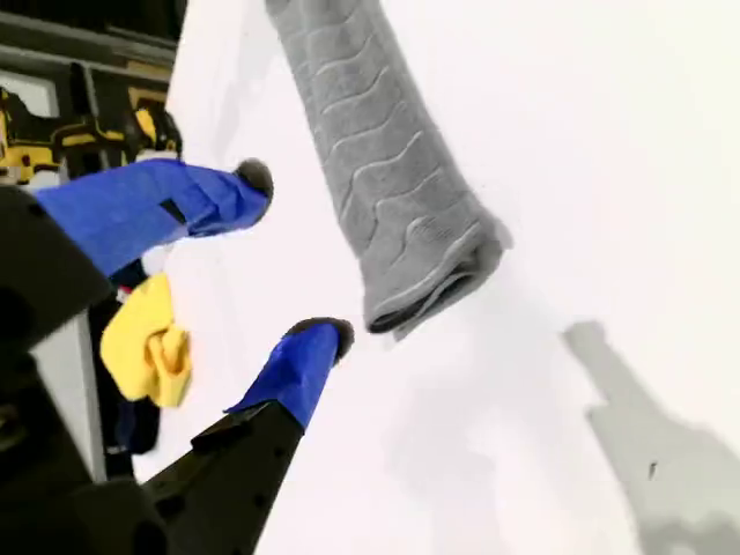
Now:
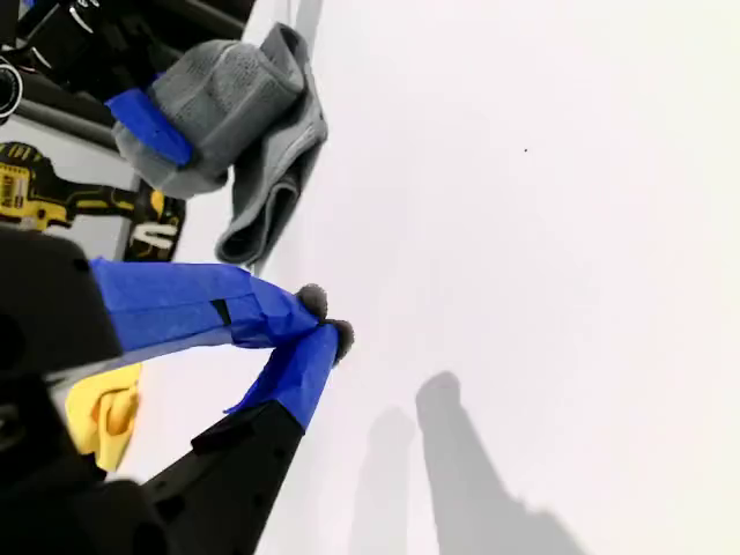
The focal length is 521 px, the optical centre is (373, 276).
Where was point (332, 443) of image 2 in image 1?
[621, 324]
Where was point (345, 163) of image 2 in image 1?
[534, 44]
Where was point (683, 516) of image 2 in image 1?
out of view
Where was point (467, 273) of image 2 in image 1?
out of view
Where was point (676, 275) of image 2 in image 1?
out of view
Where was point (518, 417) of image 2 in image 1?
out of view
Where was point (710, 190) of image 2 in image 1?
out of view
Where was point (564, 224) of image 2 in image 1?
out of view
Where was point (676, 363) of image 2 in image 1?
out of view
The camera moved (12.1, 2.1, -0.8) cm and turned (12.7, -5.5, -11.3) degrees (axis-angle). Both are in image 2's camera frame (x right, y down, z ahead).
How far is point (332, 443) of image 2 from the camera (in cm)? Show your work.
Match in image 1: (621, 324)
Lens distortion: small
Corrected for the turn = (621, 324) rotated by (-12.7, 5.5, 11.3) degrees = (674, 510)
Parallax in x = 674 - 332 = 342 px
Pixels from centre = 674 - 373 = 301 px
Depth = (focal length * move right - pixels from centre * move ahead) / parallax = (521 * 12.1 - 301 * (-0.8)) / 342 = (6304.1 - (-240.8)) / 342 = 6544.9 / 342 = 19.1 cm
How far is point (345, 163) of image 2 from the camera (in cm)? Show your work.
Match in image 1: (534, 44)
Lens distortion: small
Corrected for the turn = (534, 44) rotated by (-12.7, 5.5, 11.3) degrees = (609, 204)
Parallax in x = 609 - 345 = 264 px
Pixels from centre = 609 - 373 = 236 px
Depth = (focal length * move right - pixels from centre * move ahead) / parallax = (521 * 12.1 - 236 * (-0.8)) / 264 = (6304.1 - (-188.8)) / 264 = 6492.9 / 264 = 24.6 cm
